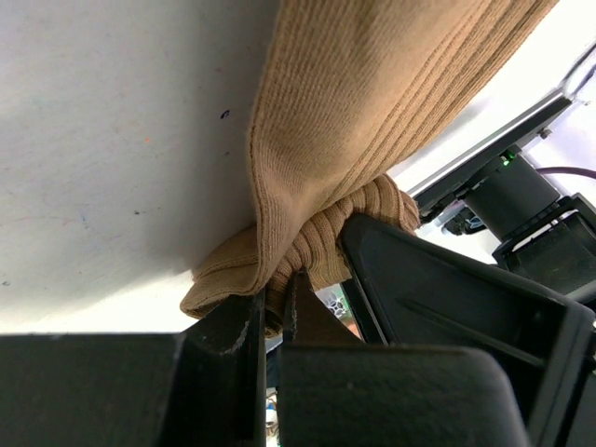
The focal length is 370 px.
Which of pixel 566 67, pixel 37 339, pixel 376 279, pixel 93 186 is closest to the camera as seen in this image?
pixel 37 339

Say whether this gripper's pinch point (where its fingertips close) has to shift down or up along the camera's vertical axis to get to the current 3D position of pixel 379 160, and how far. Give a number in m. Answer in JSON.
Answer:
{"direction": "up", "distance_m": 0.038}

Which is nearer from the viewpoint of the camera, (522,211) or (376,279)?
(376,279)

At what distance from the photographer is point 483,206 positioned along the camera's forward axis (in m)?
0.327

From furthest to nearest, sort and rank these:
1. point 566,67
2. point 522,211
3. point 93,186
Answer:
point 522,211
point 566,67
point 93,186

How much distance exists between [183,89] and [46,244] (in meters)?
0.044

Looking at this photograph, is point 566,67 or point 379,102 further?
point 566,67

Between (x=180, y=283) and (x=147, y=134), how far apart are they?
0.277 ft

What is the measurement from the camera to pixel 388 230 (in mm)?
138

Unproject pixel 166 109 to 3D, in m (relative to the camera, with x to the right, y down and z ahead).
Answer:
(-0.023, -0.021, 0.065)

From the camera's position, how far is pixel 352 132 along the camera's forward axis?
0.090 meters

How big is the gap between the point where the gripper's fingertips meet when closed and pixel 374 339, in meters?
0.051

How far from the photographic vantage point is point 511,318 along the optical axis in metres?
0.128

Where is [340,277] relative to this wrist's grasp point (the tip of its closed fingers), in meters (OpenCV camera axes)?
(0.025, 0.004, 0.007)

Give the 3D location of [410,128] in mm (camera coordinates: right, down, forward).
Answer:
(32, -28, 104)

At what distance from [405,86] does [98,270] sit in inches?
3.56

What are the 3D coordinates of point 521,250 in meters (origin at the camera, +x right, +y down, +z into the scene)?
(0.190, 0.020, 0.305)

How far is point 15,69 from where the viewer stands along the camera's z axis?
0.045 metres

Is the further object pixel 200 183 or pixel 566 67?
pixel 566 67

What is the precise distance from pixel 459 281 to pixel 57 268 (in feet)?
0.411

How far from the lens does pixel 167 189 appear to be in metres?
0.084

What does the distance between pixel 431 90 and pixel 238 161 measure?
53mm

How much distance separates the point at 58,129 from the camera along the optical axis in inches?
2.16

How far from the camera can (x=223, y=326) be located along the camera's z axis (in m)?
0.082

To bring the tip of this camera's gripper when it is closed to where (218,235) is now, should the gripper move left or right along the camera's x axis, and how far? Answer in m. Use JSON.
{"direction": "left", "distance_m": 0.021}

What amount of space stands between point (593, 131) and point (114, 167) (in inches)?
26.22

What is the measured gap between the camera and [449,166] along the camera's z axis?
11.06 inches
